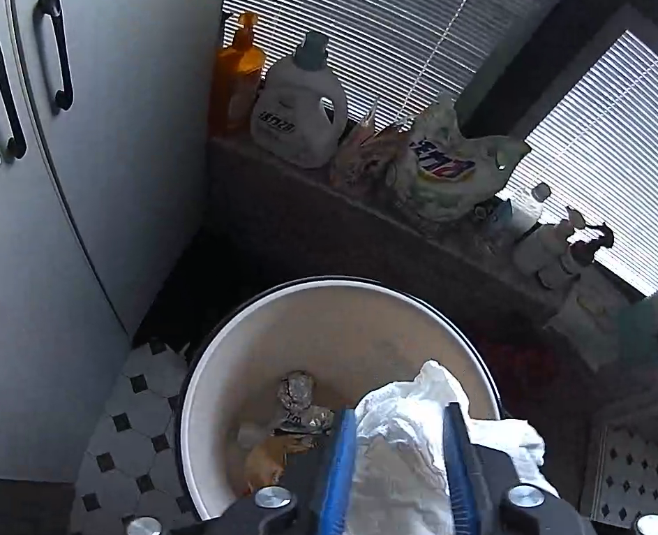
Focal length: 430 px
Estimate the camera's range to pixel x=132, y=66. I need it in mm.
407
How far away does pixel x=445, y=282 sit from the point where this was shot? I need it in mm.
869
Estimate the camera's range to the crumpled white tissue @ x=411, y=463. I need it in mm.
119
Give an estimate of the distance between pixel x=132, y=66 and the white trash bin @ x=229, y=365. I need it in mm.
347
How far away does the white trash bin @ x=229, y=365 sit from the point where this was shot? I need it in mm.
308
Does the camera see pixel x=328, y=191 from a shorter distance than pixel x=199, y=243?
yes
